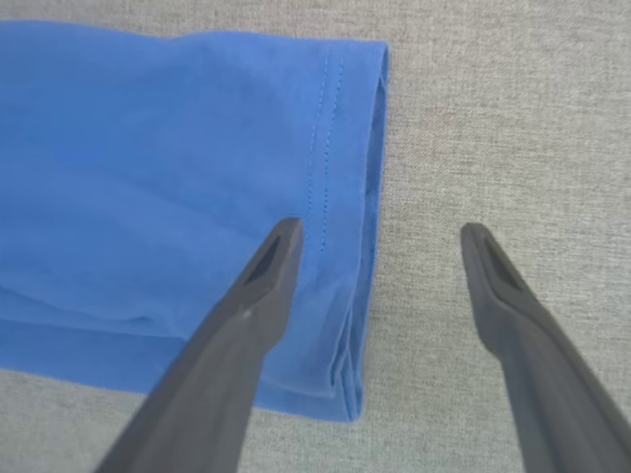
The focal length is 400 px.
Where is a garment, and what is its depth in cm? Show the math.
Position in the image: (82, 160)
Edges: (93, 384), (117, 32)
Apparent size = sqrt((117 - 93)^2 + (384 - 32)^2) = 353 px
Actual size ≈ 13.2 cm
Depth = focal length * actual size / apparent size = 400 * 13.2 / 353 = 15.0 cm
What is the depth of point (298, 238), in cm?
10.0
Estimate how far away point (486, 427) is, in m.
0.138
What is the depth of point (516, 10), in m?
0.136
